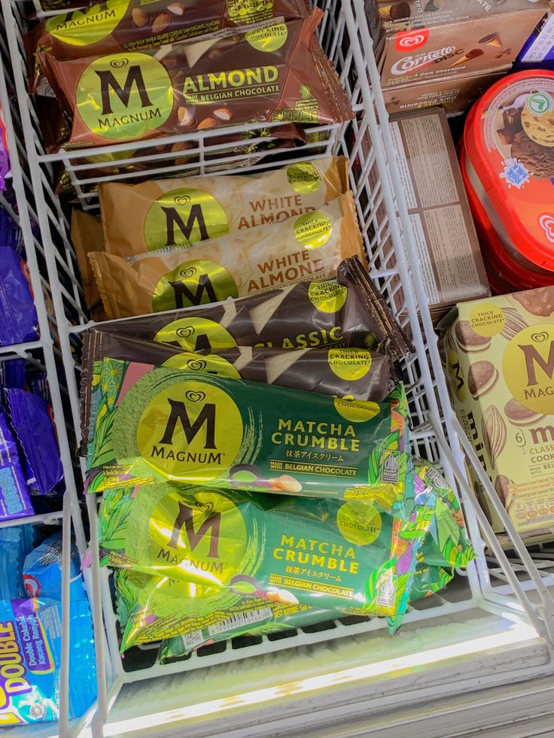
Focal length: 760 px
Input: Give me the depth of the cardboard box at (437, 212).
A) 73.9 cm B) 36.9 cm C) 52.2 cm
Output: C)
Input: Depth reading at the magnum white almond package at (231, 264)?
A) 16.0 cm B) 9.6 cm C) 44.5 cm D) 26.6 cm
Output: C)
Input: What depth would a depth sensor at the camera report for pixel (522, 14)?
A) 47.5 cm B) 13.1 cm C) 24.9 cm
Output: A)
